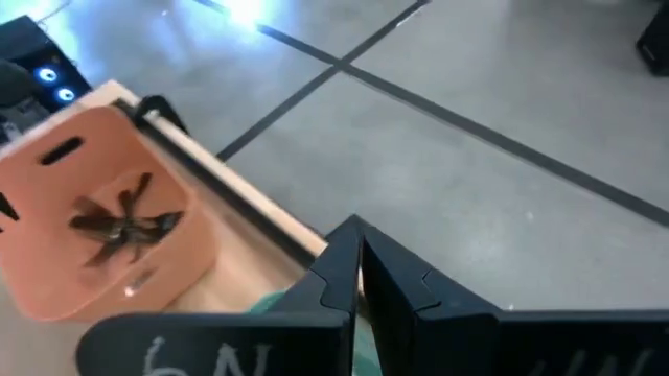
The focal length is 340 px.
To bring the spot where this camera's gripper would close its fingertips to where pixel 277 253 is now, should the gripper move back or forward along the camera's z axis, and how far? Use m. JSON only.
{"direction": "forward", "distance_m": 0.330}

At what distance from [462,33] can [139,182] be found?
2069 mm

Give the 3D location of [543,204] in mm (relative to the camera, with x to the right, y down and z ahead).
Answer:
(833, 76, 1342)

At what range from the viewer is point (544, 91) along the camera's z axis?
168.9 centimetres

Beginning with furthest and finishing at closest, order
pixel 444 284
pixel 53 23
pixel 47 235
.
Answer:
pixel 53 23 > pixel 47 235 > pixel 444 284

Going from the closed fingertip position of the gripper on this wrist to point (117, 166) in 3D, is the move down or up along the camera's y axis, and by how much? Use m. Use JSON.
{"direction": "up", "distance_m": 0.047}

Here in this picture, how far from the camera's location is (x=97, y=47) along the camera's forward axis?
252.8cm

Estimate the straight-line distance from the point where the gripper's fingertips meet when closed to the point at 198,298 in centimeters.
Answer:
37.7

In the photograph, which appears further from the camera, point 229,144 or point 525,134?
point 229,144

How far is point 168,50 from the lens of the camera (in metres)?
2.368

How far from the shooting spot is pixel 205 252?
0.412 metres

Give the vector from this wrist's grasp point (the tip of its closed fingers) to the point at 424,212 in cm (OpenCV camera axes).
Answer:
(36.5, 9.4, 128.2)

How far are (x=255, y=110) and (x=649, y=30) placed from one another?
202.9 centimetres

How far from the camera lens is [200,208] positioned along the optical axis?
38.1cm

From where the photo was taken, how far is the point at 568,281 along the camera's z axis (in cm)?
116.6

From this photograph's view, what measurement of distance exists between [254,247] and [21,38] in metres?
1.981

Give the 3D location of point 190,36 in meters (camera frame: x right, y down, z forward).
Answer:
(-1.021, -1.073, 2.442)

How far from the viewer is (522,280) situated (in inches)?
46.78

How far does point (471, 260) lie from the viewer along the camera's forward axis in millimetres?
1253

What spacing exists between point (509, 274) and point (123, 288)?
48.23 inches

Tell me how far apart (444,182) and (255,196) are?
1.141m

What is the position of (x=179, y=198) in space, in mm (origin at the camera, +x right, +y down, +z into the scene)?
(-227, 21, 504)

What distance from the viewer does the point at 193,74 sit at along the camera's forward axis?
2.163 meters

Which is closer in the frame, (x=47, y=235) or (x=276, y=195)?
(x=47, y=235)

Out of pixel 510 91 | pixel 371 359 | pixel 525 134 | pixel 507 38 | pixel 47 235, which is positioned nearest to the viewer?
pixel 371 359

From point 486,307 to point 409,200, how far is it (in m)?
1.404

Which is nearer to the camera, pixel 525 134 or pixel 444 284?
pixel 444 284
